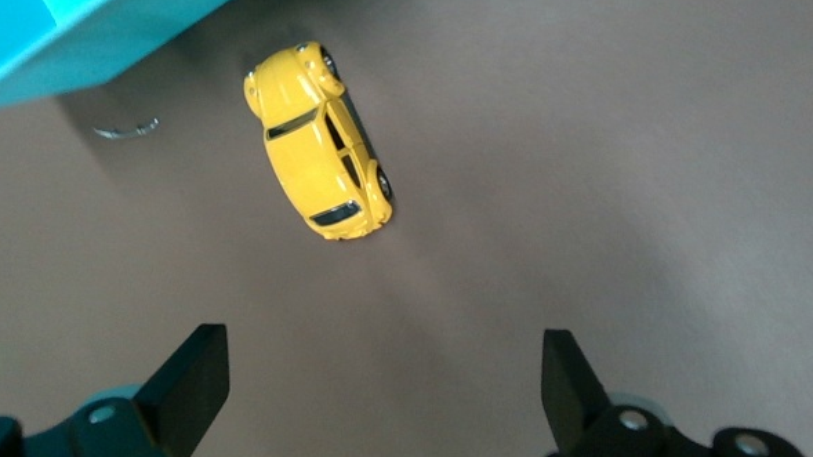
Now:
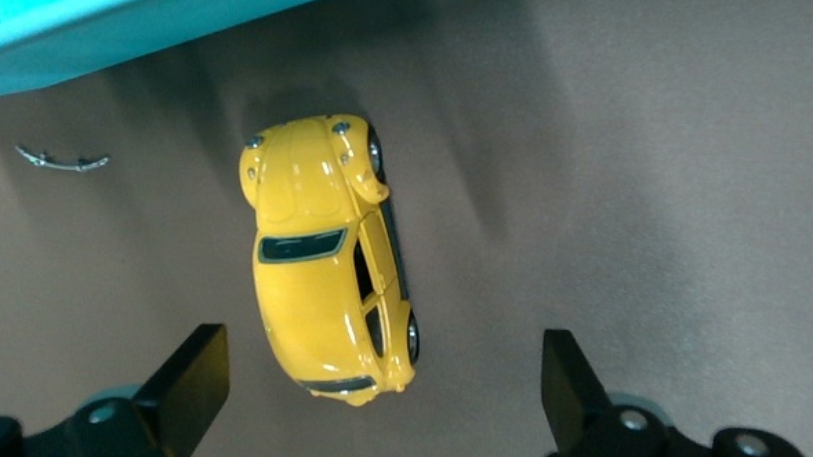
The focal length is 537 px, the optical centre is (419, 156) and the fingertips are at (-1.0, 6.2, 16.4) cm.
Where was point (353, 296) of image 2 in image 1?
[329, 144]
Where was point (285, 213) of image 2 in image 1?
[277, 109]
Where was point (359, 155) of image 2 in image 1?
[318, 63]
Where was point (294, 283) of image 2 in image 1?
[290, 146]
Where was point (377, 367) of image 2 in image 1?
[357, 193]
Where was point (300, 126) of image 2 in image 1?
[276, 55]
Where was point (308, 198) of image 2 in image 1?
[289, 95]
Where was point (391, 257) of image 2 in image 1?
[355, 129]
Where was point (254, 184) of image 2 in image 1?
[255, 97]
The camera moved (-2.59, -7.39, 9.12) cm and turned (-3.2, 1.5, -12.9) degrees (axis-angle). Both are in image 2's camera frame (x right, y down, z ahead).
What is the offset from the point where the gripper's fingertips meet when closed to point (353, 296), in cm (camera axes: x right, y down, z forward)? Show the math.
Match in image 1: (329, 144)
Lens distortion: small
Without the rotation = (329, 144) rotated by (3.2, -1.5, 12.9) degrees = (323, 92)
Parallax in y = 92 - 296 = -204 px
Pixels from centre = 92 - 156 = -64 px
Depth = (focal length × move down - pixels from centre × move ahead) / parallax = (537 × (-7.39) - (-64) × 9.12) / (-204) = (-3968.43 - (-583.68)) / (-204) = -3384.75 / (-204) = 16.6 cm
Right of the camera = (x - centre x) × depth / focal length = (353 - 419) × 16.6 / 537 = -2.0 cm
Down from the camera = (y - centre y) × depth / focal length = (296 - 156) × 16.6 / 537 = 4.3 cm
Offset = (right, down, depth) - fingertips = (-2.0, 4.3, 16.6) - (-1.0, 6.2, 16.4) = (-1.0, -1.9, 0.2) cm
Is that point where the fingertips would close? no
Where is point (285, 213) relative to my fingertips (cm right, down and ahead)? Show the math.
Match in image 1: (277, 109)
Lens distortion: small
Without the rotation = (277, 109) rotated by (3.2, -1.5, 12.9) degrees = (278, 46)
Parallax in y = 46 - 213 = -167 px
Pixels from centre = 46 - 156 = -110 px
Depth = (focal length × move down - pixels from centre × move ahead) / parallax = (537 × (-7.39) - (-110) × 9.12) / (-167) = (-3968.43 - (-1003.2)) / (-167) = -2965.23 / (-167) = 17.8 cm
Right of the camera = (x - centre x) × depth / focal length = (285 - 419) × 17.8 / 537 = -4.4 cm
Down from the camera = (y - centre y) × depth / focal length = (213 - 156) × 17.8 / 537 = 1.9 cm
Offset = (right, down, depth) - fingertips = (-4.4, 1.9, 17.8) - (-1.0, 6.2, 16.4) = (-3.4, -4.3, 1.4) cm
Is that point where the fingertips would close? no
